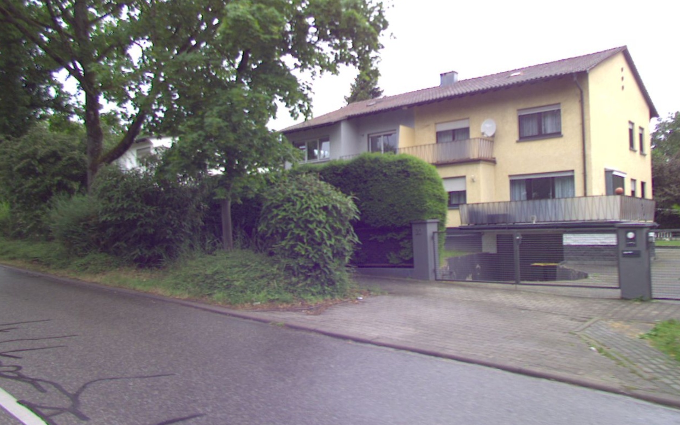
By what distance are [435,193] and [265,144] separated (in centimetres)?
394

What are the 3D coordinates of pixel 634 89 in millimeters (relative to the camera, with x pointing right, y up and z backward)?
(15320, 6185, -27208)

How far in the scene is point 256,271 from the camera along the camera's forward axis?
10.2 meters

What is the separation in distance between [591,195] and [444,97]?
7.91 meters

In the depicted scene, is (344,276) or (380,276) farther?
(380,276)

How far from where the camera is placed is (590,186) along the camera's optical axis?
21551mm

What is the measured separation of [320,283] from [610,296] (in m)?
5.18

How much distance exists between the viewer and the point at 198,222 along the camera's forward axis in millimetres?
14453

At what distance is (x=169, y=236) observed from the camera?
45.3 ft

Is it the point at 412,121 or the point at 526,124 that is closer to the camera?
the point at 526,124

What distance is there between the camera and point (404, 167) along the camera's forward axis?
488 inches

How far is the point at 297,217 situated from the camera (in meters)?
9.92

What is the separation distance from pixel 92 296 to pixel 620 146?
23006mm

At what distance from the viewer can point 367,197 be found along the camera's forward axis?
12.8 metres

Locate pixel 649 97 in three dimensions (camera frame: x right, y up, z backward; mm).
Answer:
(16883, 6055, -28525)

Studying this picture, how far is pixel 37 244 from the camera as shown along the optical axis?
1871cm

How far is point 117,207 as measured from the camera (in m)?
13.1

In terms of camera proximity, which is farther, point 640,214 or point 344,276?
point 640,214

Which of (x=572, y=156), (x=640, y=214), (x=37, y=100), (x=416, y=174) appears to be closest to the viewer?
(x=416, y=174)

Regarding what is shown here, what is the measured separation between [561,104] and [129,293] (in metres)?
18.6

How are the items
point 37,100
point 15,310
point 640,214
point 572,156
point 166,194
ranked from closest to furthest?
point 15,310 < point 166,194 < point 640,214 < point 37,100 < point 572,156

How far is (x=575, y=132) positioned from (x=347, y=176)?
1304 centimetres

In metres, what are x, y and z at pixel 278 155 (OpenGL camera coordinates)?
(-1.20, 1.10, -10.95)
